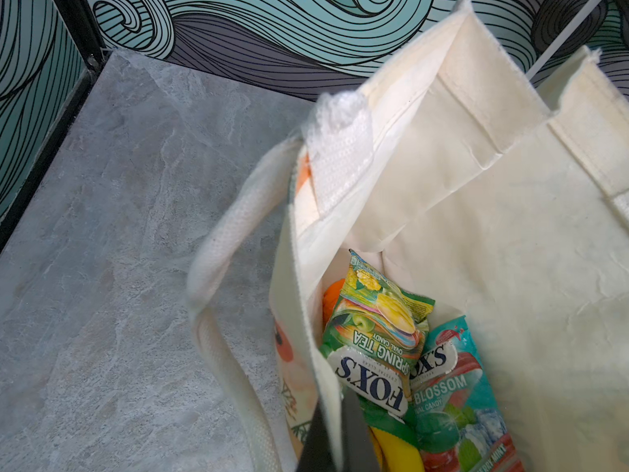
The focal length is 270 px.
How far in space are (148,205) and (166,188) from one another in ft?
0.104

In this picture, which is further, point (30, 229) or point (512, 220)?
point (30, 229)

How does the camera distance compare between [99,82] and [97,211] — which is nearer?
[97,211]

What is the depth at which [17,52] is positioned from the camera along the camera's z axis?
38.2 cm

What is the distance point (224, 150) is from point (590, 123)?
1.399 ft

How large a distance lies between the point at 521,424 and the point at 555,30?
0.579 meters

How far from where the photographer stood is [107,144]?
1.327 feet

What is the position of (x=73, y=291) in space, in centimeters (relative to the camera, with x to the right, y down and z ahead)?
(-26.4, 5.8, 31.8)

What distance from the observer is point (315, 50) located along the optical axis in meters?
0.495

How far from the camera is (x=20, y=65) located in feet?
1.274

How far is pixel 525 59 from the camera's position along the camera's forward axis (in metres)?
0.487

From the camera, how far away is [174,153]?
0.421m

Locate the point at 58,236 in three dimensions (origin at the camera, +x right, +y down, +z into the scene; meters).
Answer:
(-0.297, 0.001, 0.340)

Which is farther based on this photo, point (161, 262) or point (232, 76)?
point (232, 76)

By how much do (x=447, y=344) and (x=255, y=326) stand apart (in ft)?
0.723

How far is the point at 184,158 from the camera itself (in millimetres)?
423

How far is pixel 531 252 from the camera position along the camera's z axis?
0.198m

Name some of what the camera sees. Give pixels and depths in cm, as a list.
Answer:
- glossy green packet (375,332): 26.7 cm
- teal packet (455,395): 24.1 cm
